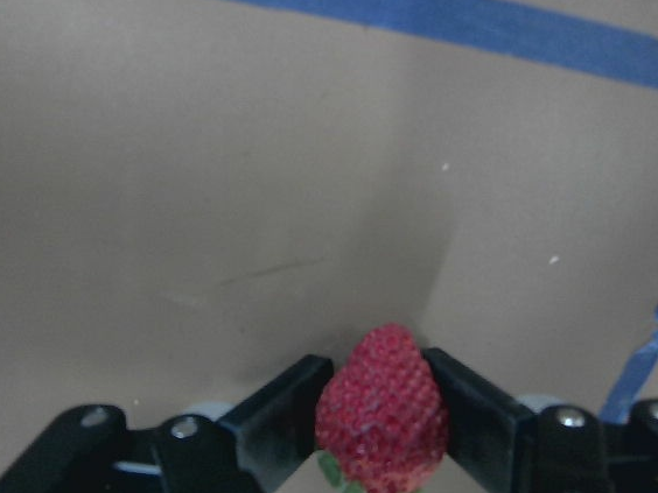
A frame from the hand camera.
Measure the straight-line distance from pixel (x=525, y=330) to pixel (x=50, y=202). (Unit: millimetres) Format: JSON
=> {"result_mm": 119}
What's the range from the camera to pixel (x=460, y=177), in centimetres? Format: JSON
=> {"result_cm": 12.2}
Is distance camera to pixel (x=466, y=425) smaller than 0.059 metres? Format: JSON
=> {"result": false}
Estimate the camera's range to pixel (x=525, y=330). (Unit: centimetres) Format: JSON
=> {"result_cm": 14.5}
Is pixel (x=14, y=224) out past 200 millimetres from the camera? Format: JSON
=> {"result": false}
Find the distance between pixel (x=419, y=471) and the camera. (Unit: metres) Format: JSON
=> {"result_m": 0.121}
